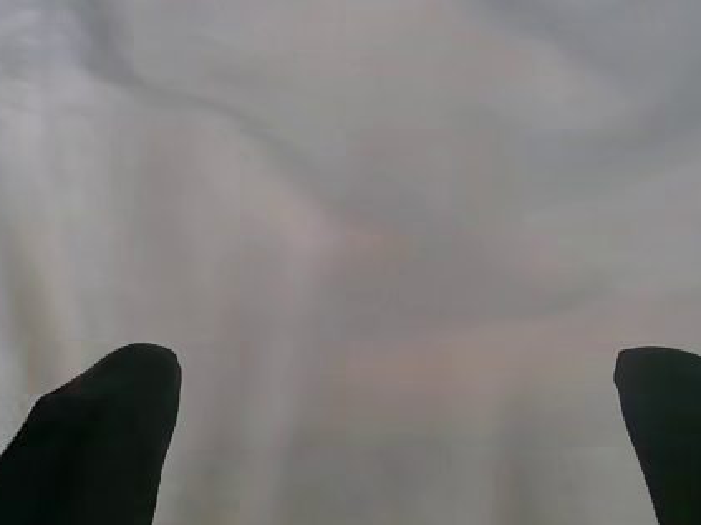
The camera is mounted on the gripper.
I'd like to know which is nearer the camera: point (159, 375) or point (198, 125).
point (159, 375)
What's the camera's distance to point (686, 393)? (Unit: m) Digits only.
0.083
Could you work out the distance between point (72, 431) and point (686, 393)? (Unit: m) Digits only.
0.075
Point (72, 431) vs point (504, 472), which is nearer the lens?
point (72, 431)
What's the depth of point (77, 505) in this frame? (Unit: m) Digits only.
0.063
